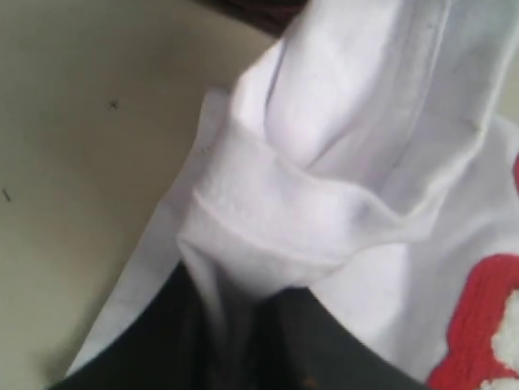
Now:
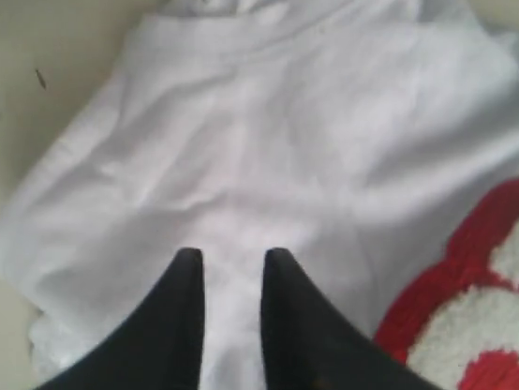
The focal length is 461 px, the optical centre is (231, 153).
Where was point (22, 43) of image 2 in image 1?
out of view
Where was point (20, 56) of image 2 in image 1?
out of view
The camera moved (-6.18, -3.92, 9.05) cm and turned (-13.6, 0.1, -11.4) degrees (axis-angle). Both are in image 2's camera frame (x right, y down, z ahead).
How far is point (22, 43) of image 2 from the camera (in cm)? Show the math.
In image 1: out of view, so can't triangulate
Estimated depth ~ 25.0 cm
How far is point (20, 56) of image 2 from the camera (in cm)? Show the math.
In image 1: out of view, so can't triangulate
Estimated depth ~ 24.9 cm
